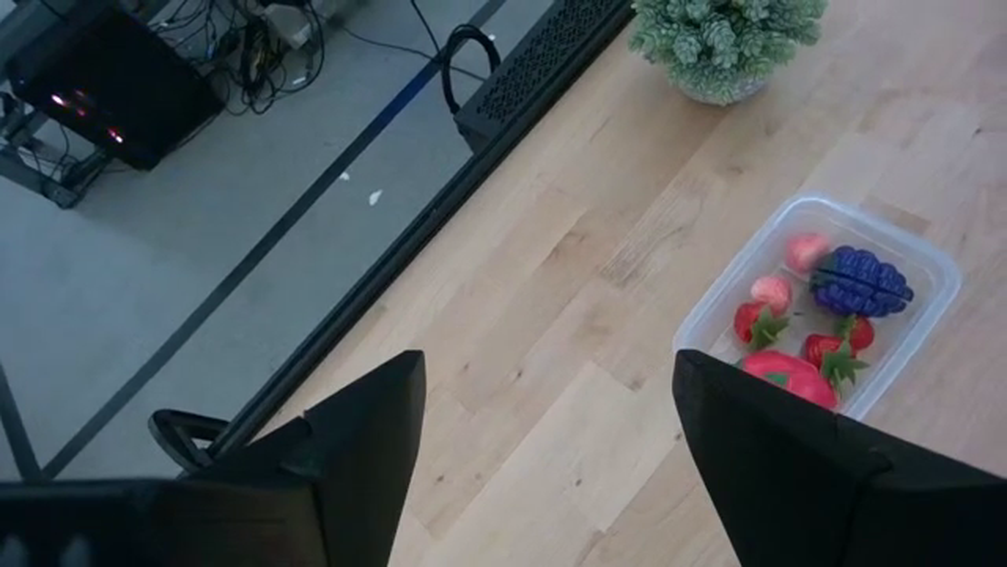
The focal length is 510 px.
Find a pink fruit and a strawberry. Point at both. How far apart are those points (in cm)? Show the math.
Pink fruit: at (809, 246), depth ≈ 38.6 cm
Strawberry: at (757, 325), depth ≈ 37.1 cm
Gap in the image plane ≈ 7.6 cm
Depth gap = 38.6 - 37.1 = 1.5 cm
Distance = √(gap in the image plane² + depth gap²) = √(7.6² + 1.5²) = 7.7 cm
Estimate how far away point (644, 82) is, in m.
0.523
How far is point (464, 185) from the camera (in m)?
0.520
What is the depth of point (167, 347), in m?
1.731
